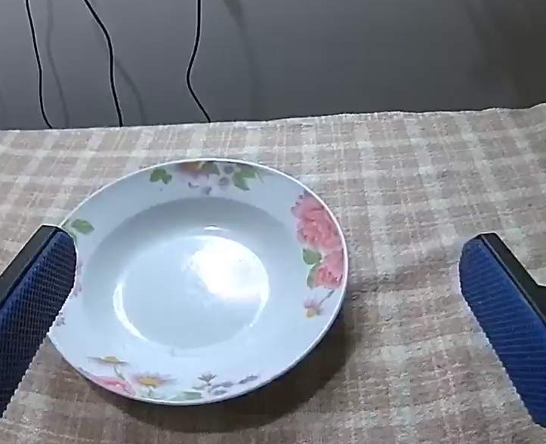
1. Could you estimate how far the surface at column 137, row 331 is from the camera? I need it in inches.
10.1 inches
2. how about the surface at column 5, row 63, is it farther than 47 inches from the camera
no
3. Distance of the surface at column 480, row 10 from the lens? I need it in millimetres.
503 millimetres
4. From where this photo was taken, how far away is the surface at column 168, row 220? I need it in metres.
0.311 metres
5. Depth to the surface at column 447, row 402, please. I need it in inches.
8.6 inches
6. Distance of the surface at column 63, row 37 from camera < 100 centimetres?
yes
